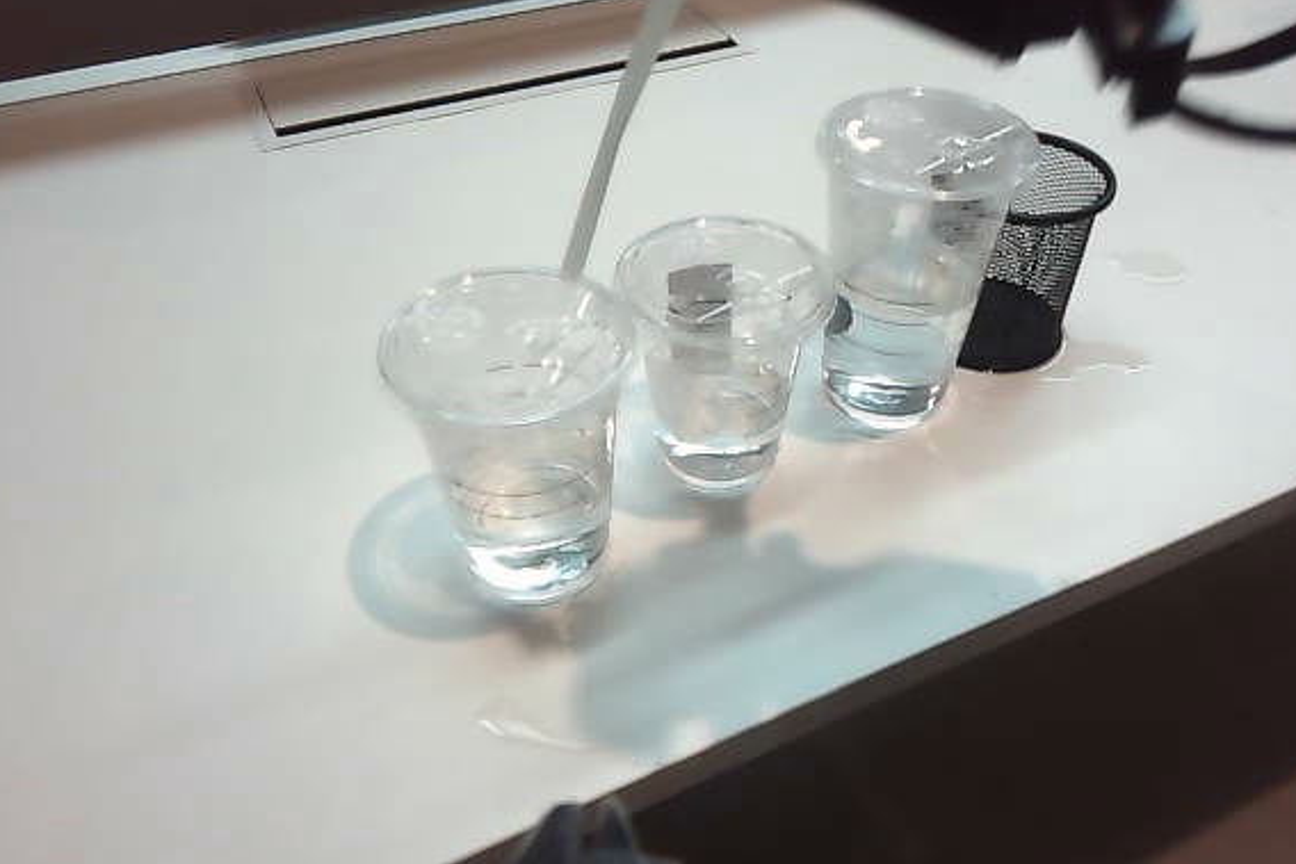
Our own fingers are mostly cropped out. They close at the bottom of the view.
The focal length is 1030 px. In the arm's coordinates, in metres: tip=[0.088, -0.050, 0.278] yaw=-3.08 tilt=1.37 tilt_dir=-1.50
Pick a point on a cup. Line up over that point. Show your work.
Cup: pixel (503, 359)
Spot straight below the gripper: below the picture
Offset right in the picture ≈ -0.066 m
Offset up in the picture ≈ 0.261 m
Picture right, in the arm's axes = (cos(yaw), sin(yaw)) = (cos(-3.08), sin(-3.08)) = (-0.998, -0.062)
Picture up, in the arm's axes = (-sin(yaw), cos(yaw)) = (0.062, -0.998)
Move = offset right × picture right + offset up × picture up = -0.066 × (-0.998, -0.062) + 0.261 × (0.062, -0.998) = (0.082, -0.256) m
Target = tip + move = (0.088, -0.050) + (0.082, -0.256) = (0.170, -0.306) m
Distance to move = √(0.082² + (-0.256)²) = 0.269 m
Lined up before the move (within 0.02 m)? 0.269 ≥ 0.02, so no
